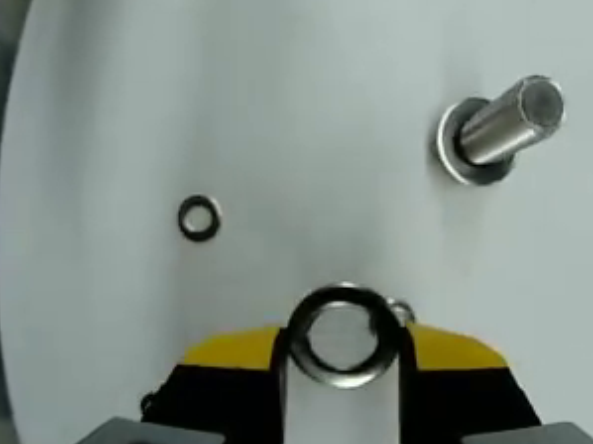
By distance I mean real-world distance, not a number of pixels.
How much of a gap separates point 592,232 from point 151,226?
0.198 meters

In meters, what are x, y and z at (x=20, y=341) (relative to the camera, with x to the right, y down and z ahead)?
(-0.141, 0.068, 0.178)

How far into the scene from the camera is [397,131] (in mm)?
168

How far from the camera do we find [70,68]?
0.179 meters

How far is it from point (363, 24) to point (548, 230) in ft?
0.409

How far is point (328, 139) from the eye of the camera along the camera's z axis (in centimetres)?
17.0

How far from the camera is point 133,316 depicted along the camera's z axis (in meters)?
0.174

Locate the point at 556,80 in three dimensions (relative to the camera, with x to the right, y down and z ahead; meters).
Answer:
(0.123, -0.063, 0.164)

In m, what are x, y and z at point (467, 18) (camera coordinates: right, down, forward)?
(0.079, -0.092, 0.167)

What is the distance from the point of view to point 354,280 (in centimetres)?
16.8

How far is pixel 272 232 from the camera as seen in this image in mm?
171

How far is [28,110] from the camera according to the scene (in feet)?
0.592

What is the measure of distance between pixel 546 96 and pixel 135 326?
7.04 inches

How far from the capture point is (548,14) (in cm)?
16.4

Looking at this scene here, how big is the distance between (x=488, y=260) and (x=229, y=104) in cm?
12.9

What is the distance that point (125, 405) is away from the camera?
0.174 m

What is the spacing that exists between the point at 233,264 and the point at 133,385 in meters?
0.076

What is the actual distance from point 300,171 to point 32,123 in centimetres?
13.9
